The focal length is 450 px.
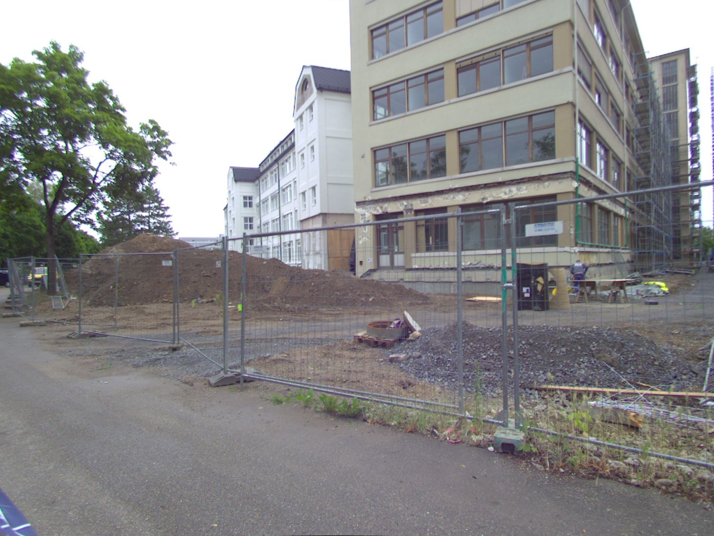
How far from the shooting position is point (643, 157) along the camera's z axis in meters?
39.4

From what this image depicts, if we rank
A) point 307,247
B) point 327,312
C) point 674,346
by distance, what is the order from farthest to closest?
point 307,247, point 327,312, point 674,346

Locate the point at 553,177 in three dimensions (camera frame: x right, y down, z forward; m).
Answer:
(9.66, -4.33, 22.37)

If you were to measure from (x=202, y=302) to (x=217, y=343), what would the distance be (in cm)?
931

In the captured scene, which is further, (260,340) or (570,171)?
(570,171)

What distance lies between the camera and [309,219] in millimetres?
43764

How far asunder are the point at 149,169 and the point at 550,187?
19036 millimetres

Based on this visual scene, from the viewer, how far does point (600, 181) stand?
27551 millimetres

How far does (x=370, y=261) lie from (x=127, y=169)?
15262 millimetres

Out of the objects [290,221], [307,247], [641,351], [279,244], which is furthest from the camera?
[279,244]

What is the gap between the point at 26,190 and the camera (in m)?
18.2

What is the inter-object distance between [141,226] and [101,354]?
2950 inches

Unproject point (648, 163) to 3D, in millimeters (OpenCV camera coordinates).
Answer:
(26682, -9345, 41974)

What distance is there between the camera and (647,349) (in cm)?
606

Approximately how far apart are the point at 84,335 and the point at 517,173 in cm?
2058

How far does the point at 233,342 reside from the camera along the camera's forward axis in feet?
31.8

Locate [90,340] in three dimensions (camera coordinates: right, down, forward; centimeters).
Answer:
(-644, 169, 1051)

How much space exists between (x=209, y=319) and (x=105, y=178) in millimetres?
11346

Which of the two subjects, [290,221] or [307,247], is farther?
[290,221]

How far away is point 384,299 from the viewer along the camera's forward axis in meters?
17.5

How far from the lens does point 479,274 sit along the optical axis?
24744 mm

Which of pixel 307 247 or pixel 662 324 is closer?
pixel 662 324

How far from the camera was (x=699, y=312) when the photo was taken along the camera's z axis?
41.8ft
